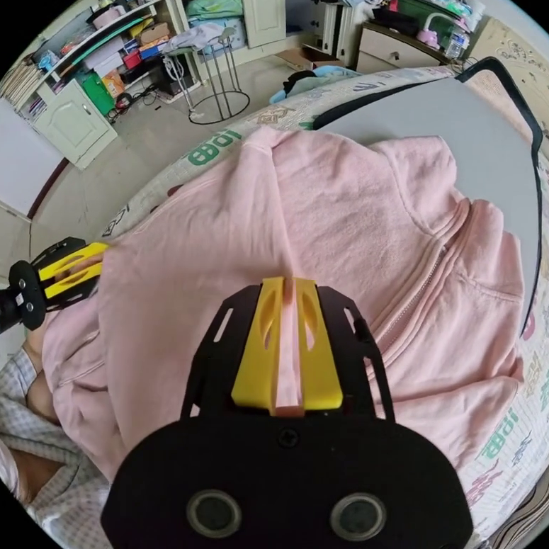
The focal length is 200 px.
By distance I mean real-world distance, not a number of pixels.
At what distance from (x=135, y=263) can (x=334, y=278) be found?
217 millimetres

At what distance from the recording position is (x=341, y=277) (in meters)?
0.178

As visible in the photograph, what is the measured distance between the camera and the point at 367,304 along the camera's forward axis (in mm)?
167

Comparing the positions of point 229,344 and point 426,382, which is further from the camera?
point 426,382

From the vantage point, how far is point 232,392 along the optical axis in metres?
0.060

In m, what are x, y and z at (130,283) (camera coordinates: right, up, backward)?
(-0.167, -0.009, -0.199)

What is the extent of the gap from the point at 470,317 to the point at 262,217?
0.256 meters

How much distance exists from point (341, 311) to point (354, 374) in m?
0.034

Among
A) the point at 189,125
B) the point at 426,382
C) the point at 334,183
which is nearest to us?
the point at 426,382

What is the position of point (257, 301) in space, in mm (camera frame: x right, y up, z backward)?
(-9, -13, -100)

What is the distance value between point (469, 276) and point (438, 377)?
0.119m

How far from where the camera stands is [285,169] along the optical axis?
21.1 cm

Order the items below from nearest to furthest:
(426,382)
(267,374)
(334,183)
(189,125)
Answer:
(267,374) → (426,382) → (334,183) → (189,125)

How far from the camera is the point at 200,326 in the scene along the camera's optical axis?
0.176 meters

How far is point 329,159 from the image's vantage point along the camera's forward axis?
20.3 cm

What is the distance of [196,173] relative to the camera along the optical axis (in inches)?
9.89

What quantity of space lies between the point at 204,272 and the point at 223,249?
0.029 meters

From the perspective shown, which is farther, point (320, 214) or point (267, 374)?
point (320, 214)

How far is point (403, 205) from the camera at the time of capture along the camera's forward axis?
18.1cm

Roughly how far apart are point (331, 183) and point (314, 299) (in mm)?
157

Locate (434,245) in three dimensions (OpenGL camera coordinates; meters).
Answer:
(0.161, 0.031, -0.160)

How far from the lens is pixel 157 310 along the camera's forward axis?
18.5cm
